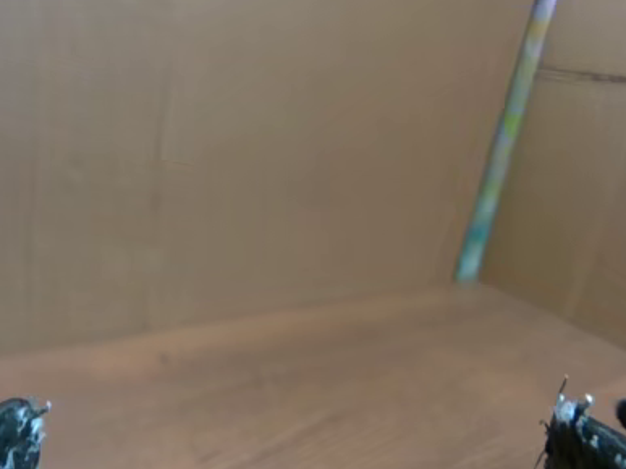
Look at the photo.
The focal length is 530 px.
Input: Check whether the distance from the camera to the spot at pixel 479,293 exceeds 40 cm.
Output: yes
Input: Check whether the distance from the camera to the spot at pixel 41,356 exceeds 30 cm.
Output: yes
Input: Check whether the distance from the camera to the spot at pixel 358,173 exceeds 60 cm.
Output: yes
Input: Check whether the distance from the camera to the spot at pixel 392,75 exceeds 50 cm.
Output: yes
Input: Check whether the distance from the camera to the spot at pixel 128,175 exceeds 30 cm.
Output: yes
